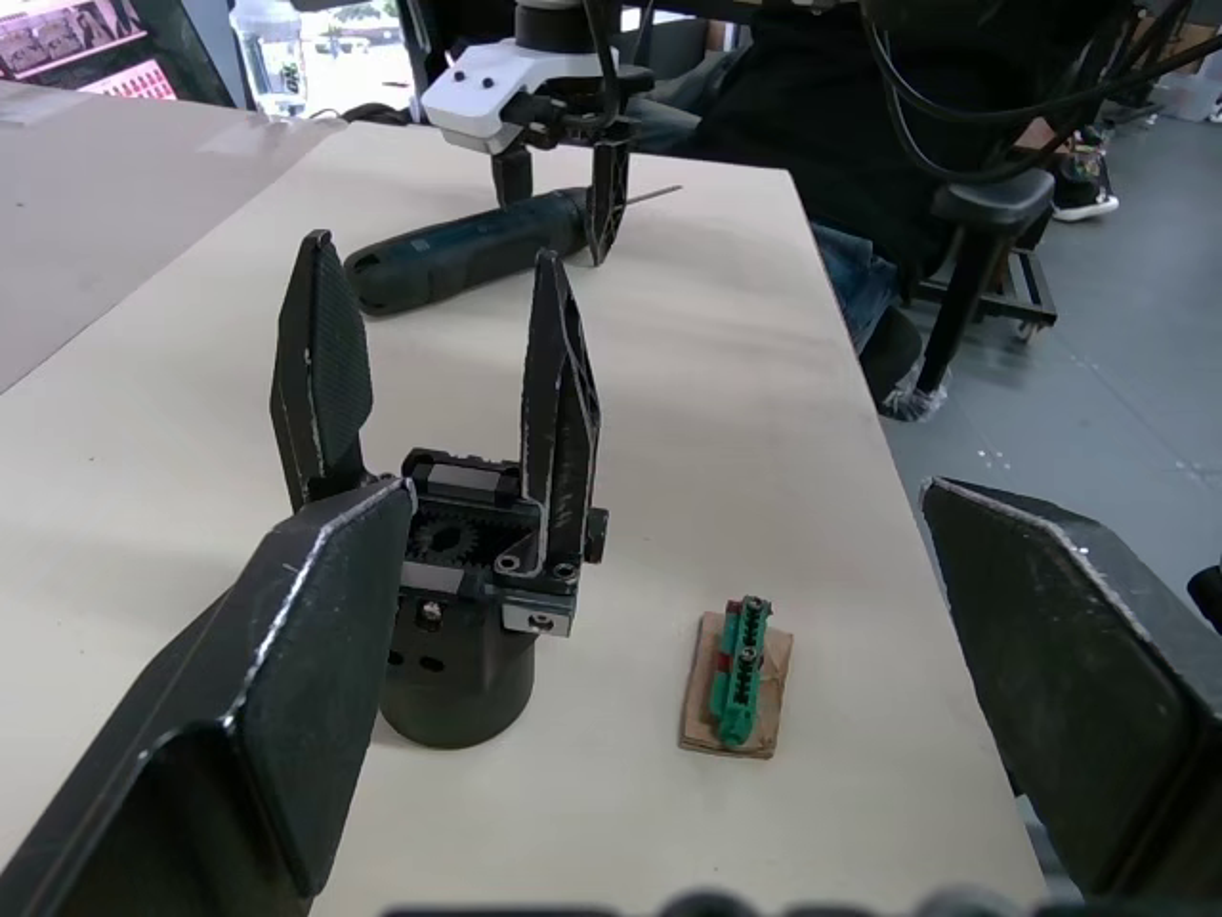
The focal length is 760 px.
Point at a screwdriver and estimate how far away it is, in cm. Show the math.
Location: (426, 266)
Opposite edges: (462, 218), (481, 284)
Span in the image = sqrt((481 - 462)**2 + (284 - 218)**2) = 69 px
Physical span ~ 3.7 cm
Depth = focal length * physical span / span in the image = 760 * 3.7 / 69 = 40.8 cm
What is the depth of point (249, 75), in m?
1.121
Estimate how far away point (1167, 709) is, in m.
0.060
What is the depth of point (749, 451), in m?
0.331
